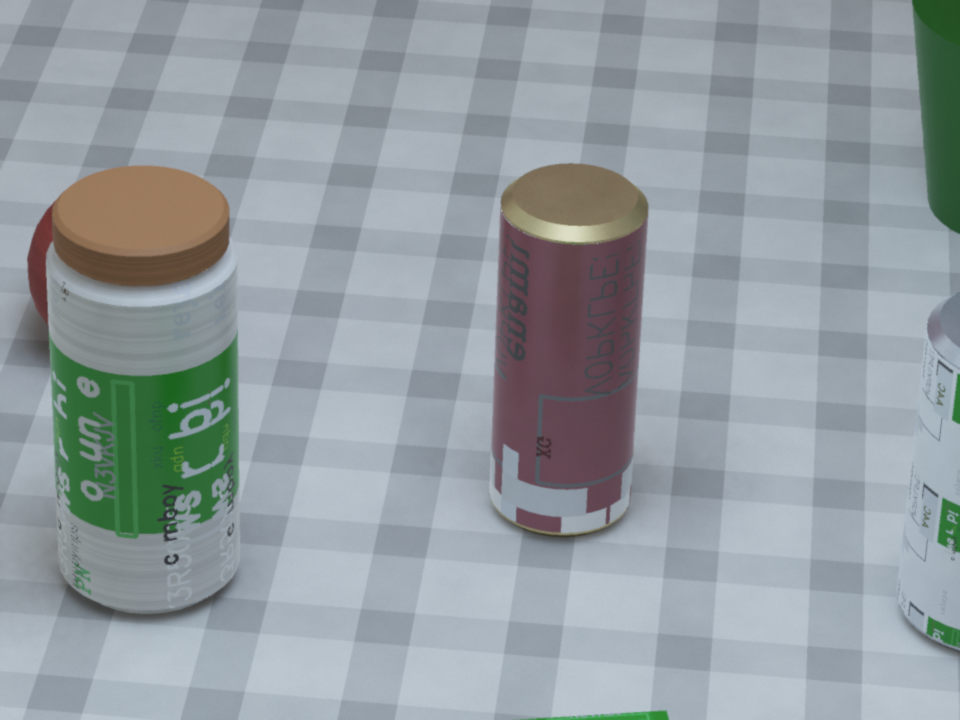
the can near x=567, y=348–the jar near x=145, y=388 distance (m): 0.16
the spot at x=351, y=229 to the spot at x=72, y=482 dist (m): 0.29
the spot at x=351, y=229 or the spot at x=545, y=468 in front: spot at x=545, y=468
